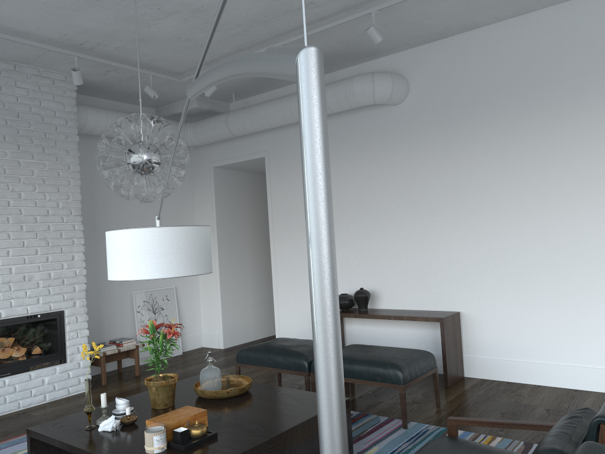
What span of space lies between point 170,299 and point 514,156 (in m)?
4.48

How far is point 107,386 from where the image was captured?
5404mm

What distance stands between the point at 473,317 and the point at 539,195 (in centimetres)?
126

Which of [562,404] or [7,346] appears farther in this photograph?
[7,346]

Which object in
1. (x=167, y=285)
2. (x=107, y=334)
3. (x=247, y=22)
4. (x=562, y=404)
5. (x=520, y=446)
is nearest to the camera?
(x=520, y=446)

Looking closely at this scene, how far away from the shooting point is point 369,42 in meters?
5.00

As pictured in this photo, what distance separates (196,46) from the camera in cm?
484

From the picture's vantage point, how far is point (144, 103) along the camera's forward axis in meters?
6.60

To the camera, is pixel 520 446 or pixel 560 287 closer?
pixel 520 446

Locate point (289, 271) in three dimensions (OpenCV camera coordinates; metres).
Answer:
(-0.16, 0.53, 6.26)

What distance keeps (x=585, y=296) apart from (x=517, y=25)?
2.40 m

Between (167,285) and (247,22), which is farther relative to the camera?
(167,285)

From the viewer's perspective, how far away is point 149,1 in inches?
153

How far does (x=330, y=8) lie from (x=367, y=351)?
2.75 metres

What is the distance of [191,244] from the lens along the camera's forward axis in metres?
2.10

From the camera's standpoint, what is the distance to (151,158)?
3017 millimetres

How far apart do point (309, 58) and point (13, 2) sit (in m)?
4.23

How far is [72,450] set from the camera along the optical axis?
2.68 m

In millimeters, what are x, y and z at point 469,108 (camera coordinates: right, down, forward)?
(1559, -1103, 4877)

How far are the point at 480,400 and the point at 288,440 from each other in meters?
2.15

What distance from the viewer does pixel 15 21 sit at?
4091mm

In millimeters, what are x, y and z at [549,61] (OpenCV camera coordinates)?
(2095, -1408, 4451)

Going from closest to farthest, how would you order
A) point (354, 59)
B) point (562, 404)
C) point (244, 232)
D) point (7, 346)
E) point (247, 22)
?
point (562, 404) → point (247, 22) → point (7, 346) → point (354, 59) → point (244, 232)
